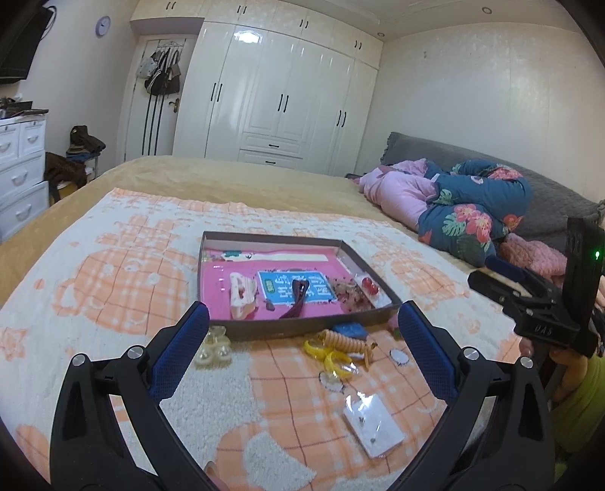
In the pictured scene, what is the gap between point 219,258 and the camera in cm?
40.4

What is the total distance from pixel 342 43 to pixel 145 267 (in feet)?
10.897

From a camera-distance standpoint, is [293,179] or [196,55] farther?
[196,55]

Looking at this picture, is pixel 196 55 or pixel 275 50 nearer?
pixel 196 55

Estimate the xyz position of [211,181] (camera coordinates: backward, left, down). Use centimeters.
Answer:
(-92.3, 39.0, -25.3)

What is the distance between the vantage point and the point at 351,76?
246.3 centimetres

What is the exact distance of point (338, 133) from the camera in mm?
2795

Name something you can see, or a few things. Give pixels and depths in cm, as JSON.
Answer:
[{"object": "shallow cardboard tray", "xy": [241, 329], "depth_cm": 24.5}, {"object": "white earring card", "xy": [374, 426], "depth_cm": 16.3}]

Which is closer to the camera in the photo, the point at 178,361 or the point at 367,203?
the point at 178,361

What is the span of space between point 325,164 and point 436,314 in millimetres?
2806

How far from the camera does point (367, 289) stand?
1.199 ft

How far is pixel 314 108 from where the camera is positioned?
2546 mm

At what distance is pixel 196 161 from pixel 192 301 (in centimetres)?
132.7

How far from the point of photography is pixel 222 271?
0.373 m

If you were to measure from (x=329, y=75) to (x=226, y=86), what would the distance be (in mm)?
1280

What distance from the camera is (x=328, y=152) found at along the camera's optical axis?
287.5cm

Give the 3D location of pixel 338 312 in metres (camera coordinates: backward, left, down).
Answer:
(-0.350, -0.057, 0.112)

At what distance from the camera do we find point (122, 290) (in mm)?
255
